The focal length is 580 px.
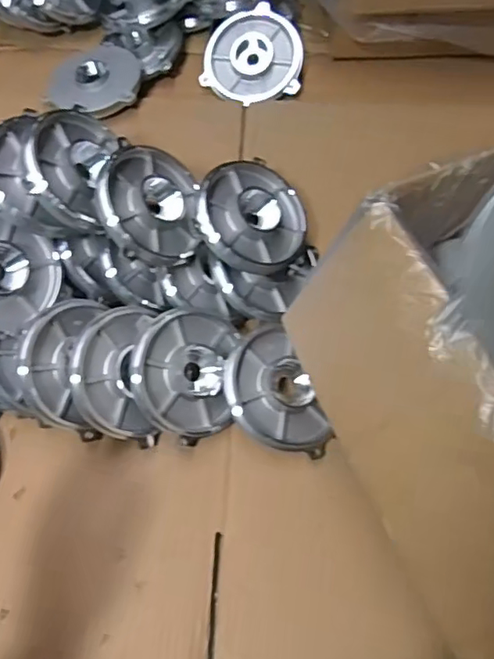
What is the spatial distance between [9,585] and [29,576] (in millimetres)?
16

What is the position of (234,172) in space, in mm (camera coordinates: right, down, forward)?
(-14, -153, 565)

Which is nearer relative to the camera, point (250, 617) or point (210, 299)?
point (250, 617)

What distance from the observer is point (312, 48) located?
0.768 metres

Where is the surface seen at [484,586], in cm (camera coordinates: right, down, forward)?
(13.1, 14.3, 33.9)

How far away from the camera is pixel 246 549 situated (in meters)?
0.485

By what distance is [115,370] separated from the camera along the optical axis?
494 millimetres

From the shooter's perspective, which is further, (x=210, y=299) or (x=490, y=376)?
(x=210, y=299)

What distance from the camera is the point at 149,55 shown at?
0.733m

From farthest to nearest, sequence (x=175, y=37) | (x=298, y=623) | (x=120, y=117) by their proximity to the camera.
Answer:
(x=175, y=37)
(x=120, y=117)
(x=298, y=623)

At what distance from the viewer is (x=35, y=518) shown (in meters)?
0.487

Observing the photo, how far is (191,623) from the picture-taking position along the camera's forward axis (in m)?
0.459

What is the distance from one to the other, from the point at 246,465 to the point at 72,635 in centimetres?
19.3

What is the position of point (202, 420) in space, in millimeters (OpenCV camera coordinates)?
(-40, 81, 515)

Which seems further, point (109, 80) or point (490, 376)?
point (109, 80)

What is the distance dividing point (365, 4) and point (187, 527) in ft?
1.892

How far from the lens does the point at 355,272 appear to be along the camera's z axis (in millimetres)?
391

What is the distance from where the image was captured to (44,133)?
19.25 inches

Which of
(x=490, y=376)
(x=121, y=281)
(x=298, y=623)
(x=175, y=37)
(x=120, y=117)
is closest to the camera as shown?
(x=490, y=376)

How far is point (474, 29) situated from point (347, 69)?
157 millimetres

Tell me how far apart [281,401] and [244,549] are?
126 mm

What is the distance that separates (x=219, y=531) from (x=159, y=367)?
146 mm

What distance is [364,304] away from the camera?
1.277ft
